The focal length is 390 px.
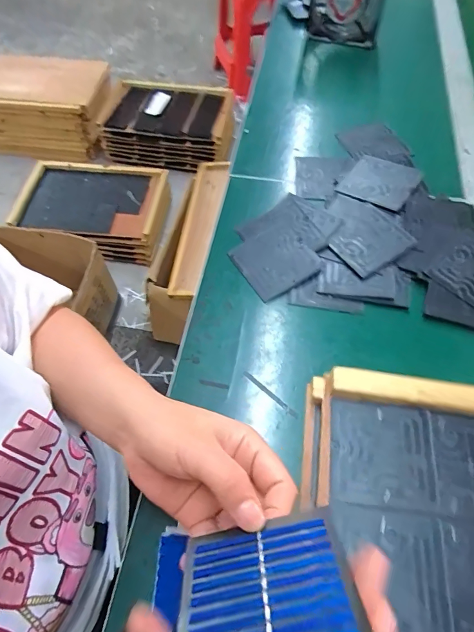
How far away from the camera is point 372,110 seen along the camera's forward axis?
1.874ft

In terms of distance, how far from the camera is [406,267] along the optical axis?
0.415 m

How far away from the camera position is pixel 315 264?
425 mm

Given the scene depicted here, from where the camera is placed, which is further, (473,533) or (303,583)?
(473,533)

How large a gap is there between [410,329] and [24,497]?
363 millimetres

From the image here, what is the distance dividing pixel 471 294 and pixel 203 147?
48.93 inches

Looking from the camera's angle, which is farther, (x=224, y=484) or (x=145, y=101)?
(x=145, y=101)

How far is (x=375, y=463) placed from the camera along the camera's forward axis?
0.302m

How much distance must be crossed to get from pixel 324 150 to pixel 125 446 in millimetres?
457

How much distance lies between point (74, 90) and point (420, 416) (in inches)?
67.64

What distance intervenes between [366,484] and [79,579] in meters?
0.237

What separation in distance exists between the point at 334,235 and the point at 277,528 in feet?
1.058

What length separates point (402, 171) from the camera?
0.479 meters

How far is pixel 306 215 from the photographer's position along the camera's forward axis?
0.453 m

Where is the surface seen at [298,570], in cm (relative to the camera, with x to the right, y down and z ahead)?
(2.9, 11.9, 18.2)

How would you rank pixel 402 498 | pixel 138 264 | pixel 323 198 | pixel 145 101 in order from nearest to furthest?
pixel 402 498 < pixel 323 198 < pixel 138 264 < pixel 145 101

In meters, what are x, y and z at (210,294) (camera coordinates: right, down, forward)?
(-0.029, -0.023, 0.421)

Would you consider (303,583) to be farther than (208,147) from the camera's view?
No

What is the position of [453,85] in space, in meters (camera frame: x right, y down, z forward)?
(0.331, -0.354, 0.593)

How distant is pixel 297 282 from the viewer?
418mm

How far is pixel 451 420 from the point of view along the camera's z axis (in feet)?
1.039

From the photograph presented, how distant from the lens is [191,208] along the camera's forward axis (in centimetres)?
114.9

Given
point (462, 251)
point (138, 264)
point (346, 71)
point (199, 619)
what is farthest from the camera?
point (138, 264)
